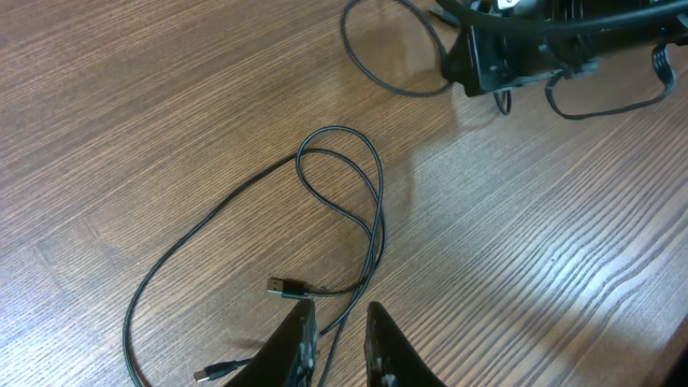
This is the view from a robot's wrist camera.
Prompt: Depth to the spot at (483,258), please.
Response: approximately 33.3 centimetres

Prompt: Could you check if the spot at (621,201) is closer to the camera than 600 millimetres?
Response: yes

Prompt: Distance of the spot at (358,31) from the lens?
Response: approximately 35.0 centimetres

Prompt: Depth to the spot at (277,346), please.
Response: approximately 6.7 centimetres

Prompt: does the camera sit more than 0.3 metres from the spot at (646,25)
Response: no

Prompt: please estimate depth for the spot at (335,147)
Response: approximately 31.9 centimetres

